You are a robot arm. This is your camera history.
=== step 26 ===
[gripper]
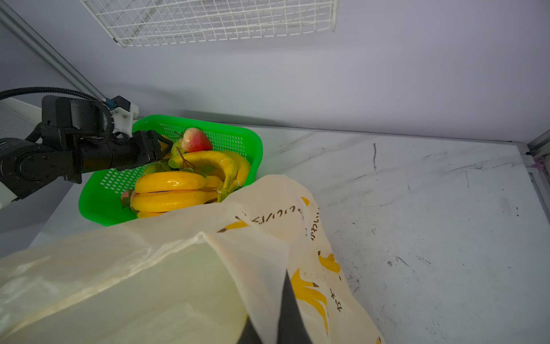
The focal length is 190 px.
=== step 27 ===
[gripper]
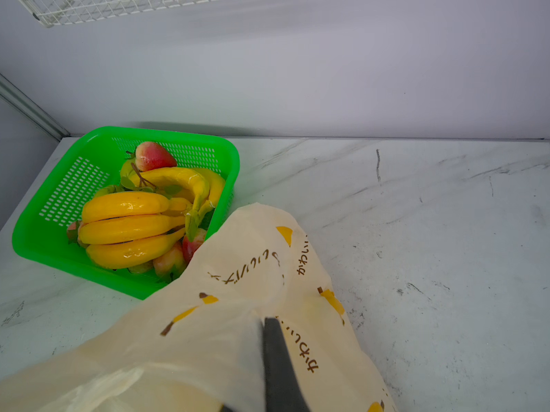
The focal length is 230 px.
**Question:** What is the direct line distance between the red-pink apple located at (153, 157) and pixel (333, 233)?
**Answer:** 35.0 centimeters.

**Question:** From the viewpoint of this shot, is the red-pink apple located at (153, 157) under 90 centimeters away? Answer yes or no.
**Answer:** Yes.

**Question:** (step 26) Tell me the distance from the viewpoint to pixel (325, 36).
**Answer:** 34.1 centimeters.

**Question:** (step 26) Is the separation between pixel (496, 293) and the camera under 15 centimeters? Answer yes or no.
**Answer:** No.

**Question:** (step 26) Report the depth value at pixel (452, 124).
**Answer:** 42.4 centimeters.

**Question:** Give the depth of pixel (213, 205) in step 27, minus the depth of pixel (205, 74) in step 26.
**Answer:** -9.1 centimeters.

